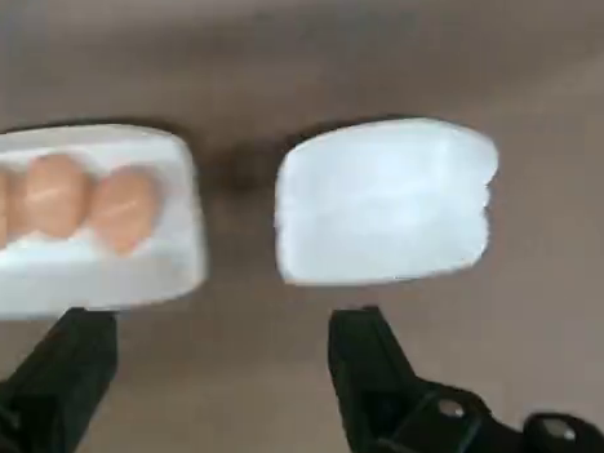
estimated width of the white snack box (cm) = 14.6
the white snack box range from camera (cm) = 33.8
